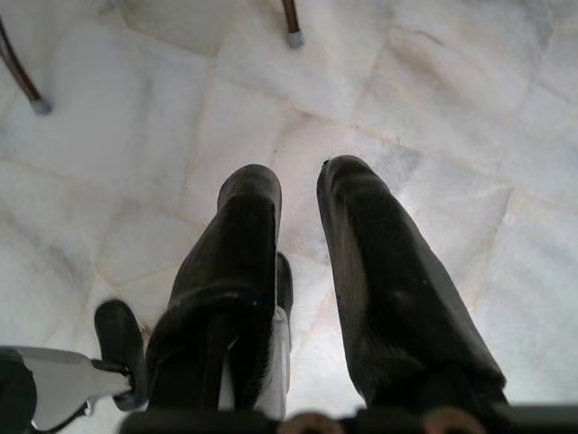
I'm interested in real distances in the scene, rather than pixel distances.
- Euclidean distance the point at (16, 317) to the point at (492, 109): 949 mm
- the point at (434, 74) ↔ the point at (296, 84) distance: 258 mm
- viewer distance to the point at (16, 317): 642 mm
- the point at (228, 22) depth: 662 mm
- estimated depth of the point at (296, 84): 658 mm
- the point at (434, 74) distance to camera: 666 mm
